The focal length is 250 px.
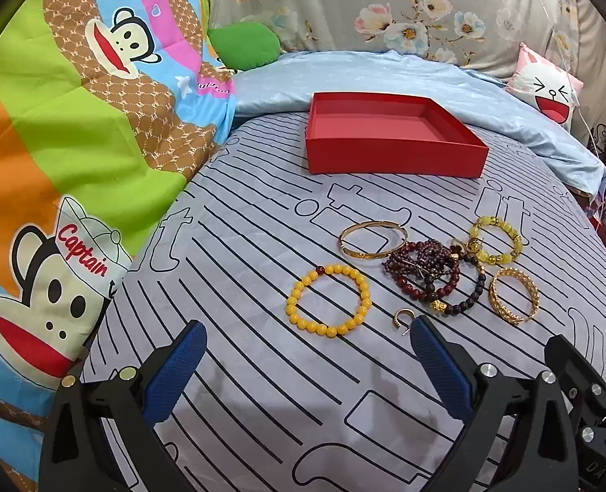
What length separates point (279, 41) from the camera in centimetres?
89.8

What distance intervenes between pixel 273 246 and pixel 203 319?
92 millimetres

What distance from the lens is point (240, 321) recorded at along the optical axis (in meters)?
0.183

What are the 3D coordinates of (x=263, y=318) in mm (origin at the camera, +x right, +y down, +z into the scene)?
(-30, 55, 184)

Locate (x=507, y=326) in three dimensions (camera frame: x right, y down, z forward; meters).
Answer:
(0.170, 0.067, 0.148)

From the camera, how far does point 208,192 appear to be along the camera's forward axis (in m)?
0.300

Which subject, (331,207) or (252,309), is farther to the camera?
(331,207)

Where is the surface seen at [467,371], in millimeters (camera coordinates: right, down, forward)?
(57, 43, 64)

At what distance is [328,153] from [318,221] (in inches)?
3.59

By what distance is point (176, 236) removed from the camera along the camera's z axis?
0.823 feet

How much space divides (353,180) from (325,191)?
0.040 meters

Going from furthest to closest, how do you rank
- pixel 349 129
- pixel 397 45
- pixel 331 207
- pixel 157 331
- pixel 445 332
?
pixel 397 45 → pixel 349 129 → pixel 331 207 → pixel 157 331 → pixel 445 332

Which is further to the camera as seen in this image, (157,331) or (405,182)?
(405,182)

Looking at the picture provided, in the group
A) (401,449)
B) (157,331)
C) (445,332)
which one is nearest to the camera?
(401,449)

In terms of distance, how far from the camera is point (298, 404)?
0.138 meters

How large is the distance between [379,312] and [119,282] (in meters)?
0.278

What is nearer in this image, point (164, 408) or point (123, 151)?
point (164, 408)

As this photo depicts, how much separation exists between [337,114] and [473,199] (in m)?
0.319

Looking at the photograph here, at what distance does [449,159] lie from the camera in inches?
10.30

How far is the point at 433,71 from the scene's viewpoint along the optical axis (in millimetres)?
736

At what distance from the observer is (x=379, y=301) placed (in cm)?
18.4

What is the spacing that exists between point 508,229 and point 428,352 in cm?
22.4

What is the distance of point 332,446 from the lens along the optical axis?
11.6cm
